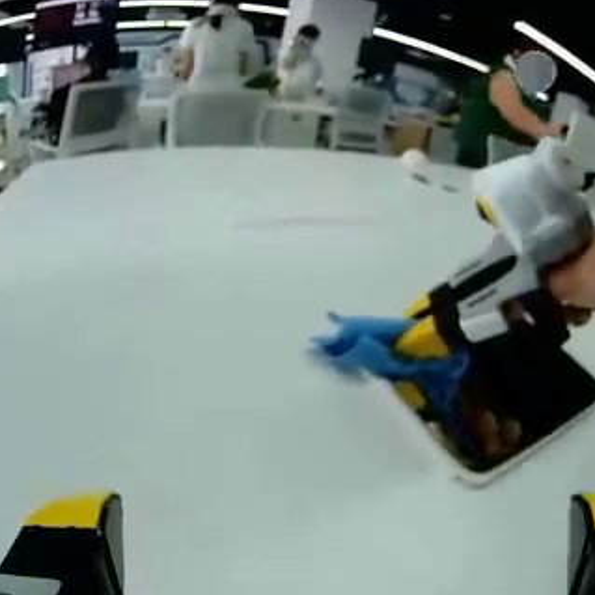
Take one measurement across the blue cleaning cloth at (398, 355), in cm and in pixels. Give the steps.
True size ≈ 10.8 cm
Opposite edges: (338, 327), (457, 383)
Size in the image = √((457 - 338)² + (383 - 327)²) = 132 px
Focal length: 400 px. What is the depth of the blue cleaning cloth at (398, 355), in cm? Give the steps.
Distance from the camera = focal length × true size / size in the image = 400 × 10.8 / 132 = 32.7 cm
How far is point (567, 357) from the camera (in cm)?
38.5
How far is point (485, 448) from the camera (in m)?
0.264
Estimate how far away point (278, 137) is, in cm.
257.5
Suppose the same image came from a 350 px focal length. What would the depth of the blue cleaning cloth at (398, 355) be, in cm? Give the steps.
Distance from the camera = focal length × true size / size in the image = 350 × 10.8 / 132 = 28.6 cm
